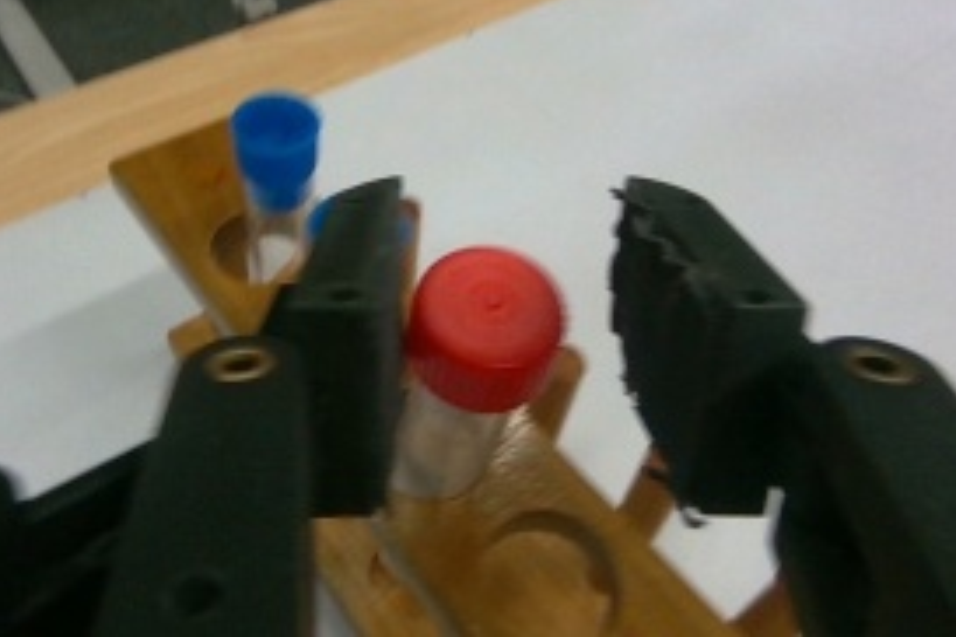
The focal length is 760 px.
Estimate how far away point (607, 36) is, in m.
0.393
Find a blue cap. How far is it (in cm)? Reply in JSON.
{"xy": [274, 120], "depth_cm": 14.1}
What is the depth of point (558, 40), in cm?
38.8
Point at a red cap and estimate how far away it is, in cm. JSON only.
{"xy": [485, 330], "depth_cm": 9.7}
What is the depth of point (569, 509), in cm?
13.1
